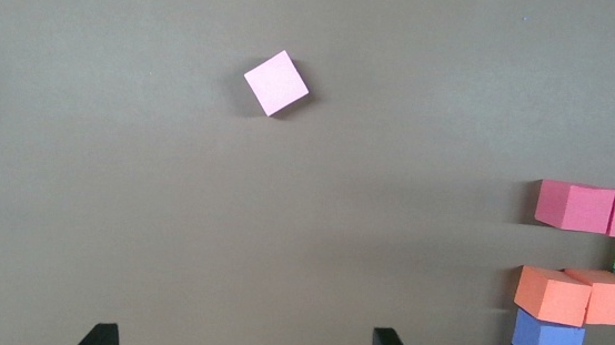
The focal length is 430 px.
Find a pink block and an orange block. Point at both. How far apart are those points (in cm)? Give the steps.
Pink block: at (275, 82), depth ≈ 53.7 cm
Orange block: at (552, 296), depth ≈ 58.0 cm
Offset in the image plane ≈ 46.9 cm
Depth offset = 58.0 - 53.7 = 4.3 cm
Total distance = √(offset in the image plane² + depth offset²) = √(46.9² + 4.3²) = 47.1 cm
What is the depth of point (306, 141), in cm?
61.1
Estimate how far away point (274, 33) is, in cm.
59.0
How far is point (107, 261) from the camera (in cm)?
64.4
